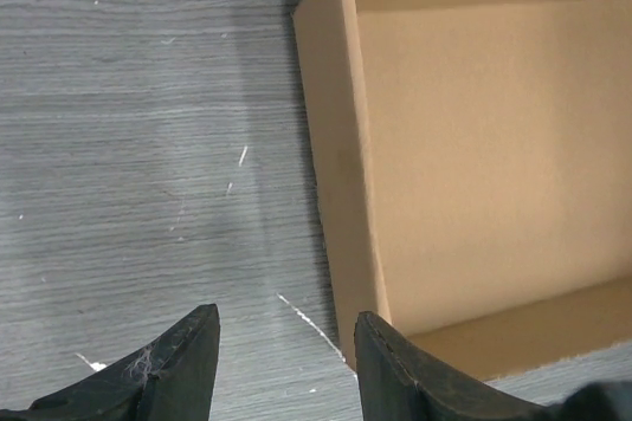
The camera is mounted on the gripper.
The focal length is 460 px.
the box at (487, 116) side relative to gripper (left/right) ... right
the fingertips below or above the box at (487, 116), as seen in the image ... below
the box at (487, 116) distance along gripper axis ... 15.0 cm
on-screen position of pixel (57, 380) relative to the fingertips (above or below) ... below
